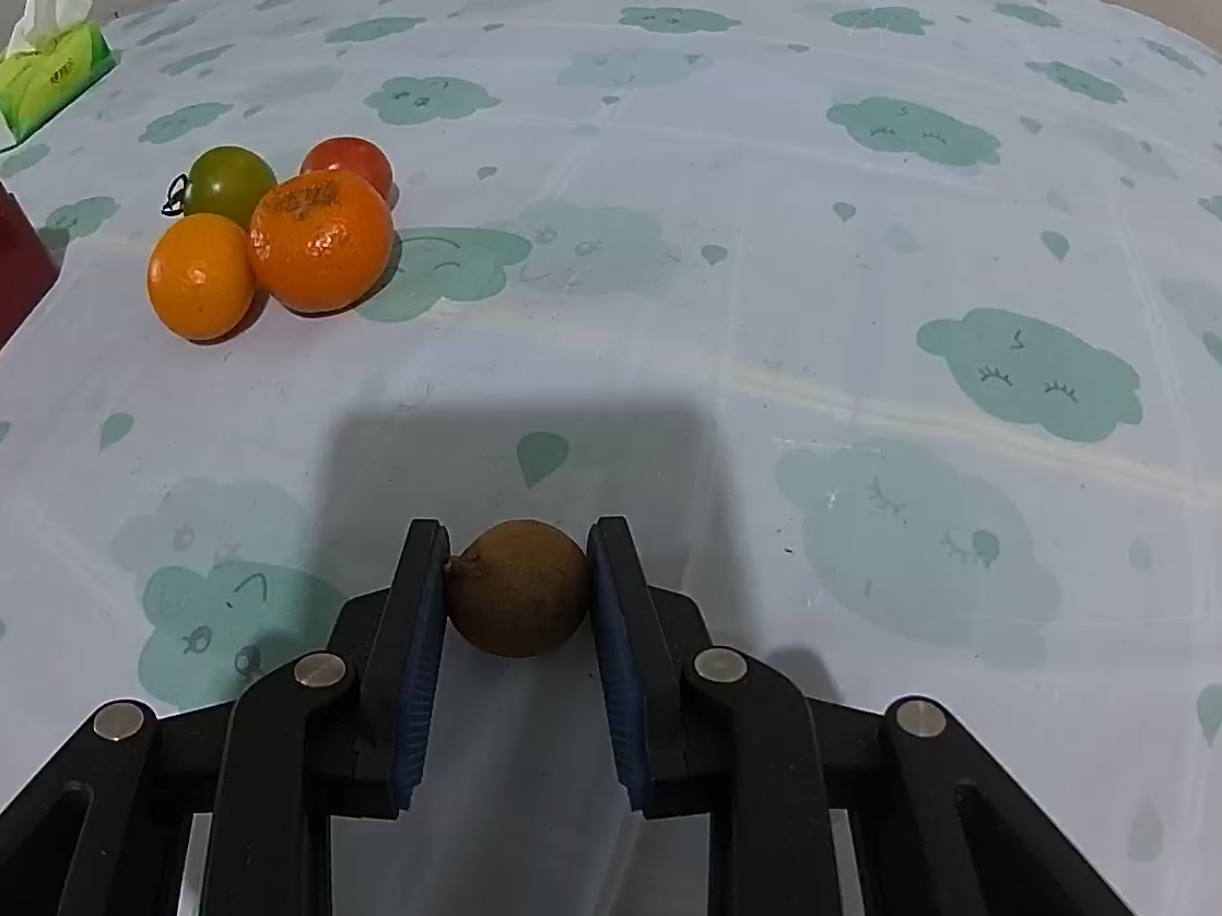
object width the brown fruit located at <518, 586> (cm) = 2.5
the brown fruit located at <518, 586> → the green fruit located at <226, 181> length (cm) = 17.7
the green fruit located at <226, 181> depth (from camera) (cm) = 21.1
